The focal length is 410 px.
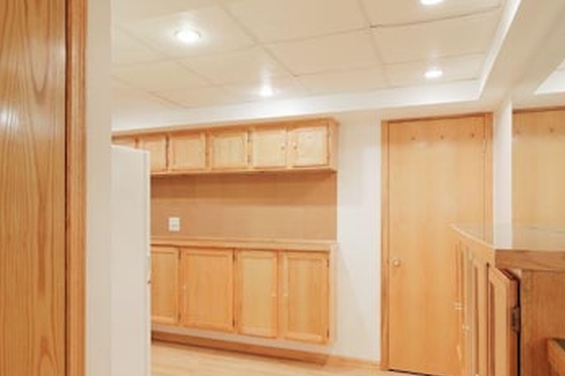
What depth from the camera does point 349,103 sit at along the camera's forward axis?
351 cm

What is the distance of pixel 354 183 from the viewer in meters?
3.90

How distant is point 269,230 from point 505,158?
2120mm

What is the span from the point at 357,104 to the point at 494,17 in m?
1.37

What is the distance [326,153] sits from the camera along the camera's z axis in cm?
369

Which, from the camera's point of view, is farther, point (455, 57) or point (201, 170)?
point (201, 170)

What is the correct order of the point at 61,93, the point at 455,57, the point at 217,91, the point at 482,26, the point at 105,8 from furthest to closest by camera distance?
the point at 217,91 > the point at 455,57 > the point at 482,26 > the point at 105,8 > the point at 61,93

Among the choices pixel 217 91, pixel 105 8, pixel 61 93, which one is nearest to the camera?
pixel 61 93

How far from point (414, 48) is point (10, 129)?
2.28m

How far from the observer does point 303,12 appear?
211cm

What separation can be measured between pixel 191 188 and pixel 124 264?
2571 mm

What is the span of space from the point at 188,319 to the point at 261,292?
81 cm

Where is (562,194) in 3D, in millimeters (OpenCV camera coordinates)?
(1416, 44, 2215)

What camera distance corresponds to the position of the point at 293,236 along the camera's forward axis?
4.02 m

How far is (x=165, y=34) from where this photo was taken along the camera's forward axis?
2.32 m

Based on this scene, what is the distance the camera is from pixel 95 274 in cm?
121

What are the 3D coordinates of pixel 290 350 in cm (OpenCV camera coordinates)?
(6, 156, 381)

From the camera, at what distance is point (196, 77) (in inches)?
121

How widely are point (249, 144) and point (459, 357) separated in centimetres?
251

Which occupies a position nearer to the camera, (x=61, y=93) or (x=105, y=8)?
(x=61, y=93)

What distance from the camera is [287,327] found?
3.62 m

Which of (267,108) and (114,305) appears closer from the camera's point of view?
(114,305)

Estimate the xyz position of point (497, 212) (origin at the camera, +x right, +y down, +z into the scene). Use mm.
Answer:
(1658, 206, 3336)
